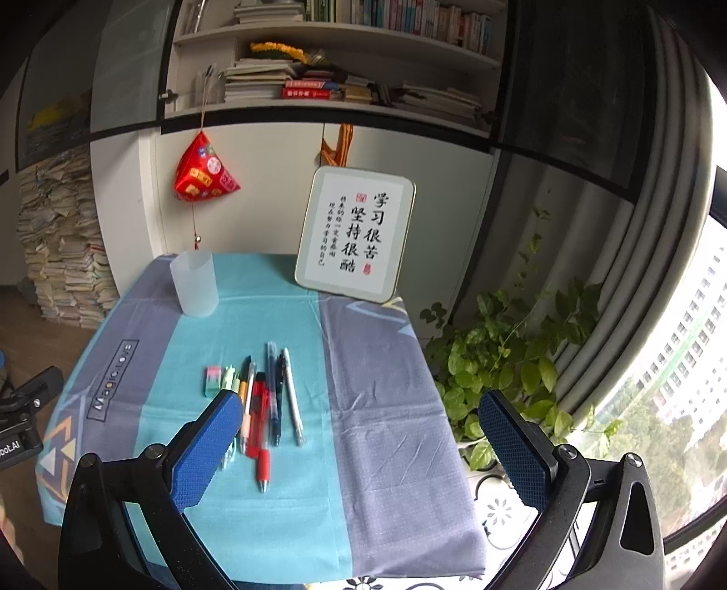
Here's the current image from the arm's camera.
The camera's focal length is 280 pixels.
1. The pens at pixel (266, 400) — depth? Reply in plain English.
Maybe 0.317 metres.
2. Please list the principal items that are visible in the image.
Pens, cup, framed sign, tablecloth, books, plant, curtain, hanging ornament
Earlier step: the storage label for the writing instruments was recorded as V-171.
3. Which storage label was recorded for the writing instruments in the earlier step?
The recorded storage label was V-171.
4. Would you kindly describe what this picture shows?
The picture shows a two-jawed gripper facing a cloth-covered table with assorted writing instruments, a translucent cup and a framed sign, in a room with bookshelves, a leafy plant and a curtained window.
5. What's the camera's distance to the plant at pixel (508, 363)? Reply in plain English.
Depth: 0.597 metres.
